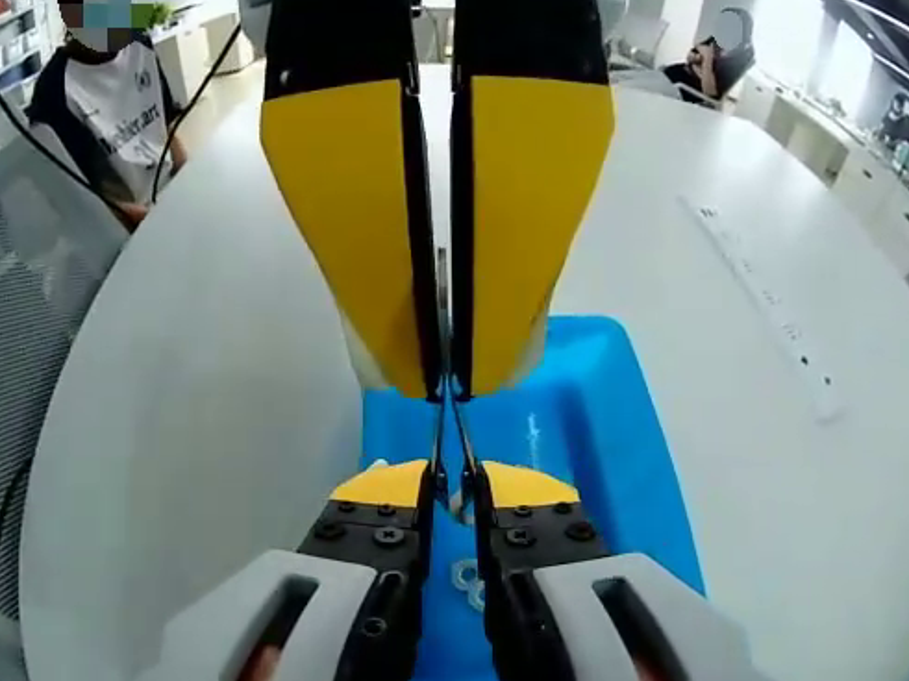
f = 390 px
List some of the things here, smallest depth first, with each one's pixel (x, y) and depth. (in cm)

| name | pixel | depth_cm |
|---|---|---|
| metal nut | [465, 572] | 13.9 |
| white cabinet | [758, 97] | 200.5 |
| white cabinet | [182, 54] | 202.3 |
| white cabinet | [219, 30] | 249.0 |

